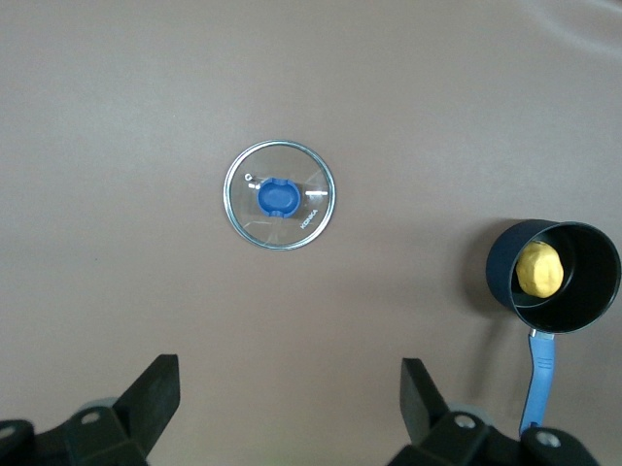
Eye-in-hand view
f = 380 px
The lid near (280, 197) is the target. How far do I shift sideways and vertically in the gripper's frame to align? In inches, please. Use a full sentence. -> It's 1.5 inches to the left and 3.4 inches up in the gripper's frame.
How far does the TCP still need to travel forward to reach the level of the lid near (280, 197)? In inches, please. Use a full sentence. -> The forward distance from the fingertips along the tool axis to the lid near (280, 197) is 15.1 inches.
